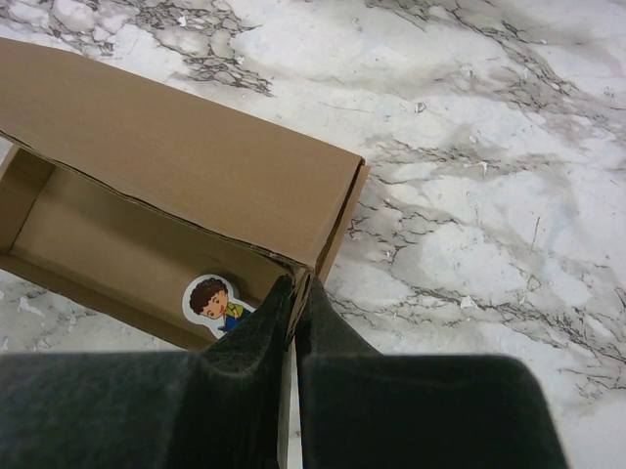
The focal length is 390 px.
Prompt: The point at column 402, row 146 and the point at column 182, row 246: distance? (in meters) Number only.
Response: 0.158

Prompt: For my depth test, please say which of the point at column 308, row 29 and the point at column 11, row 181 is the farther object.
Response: point at column 308, row 29

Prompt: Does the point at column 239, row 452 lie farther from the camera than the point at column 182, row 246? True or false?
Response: False

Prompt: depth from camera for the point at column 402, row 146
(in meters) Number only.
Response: 0.257

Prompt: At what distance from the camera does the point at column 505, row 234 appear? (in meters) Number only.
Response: 0.244

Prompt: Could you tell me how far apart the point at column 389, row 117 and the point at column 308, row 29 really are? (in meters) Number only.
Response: 0.090

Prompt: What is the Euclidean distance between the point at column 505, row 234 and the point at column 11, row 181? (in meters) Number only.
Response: 0.310

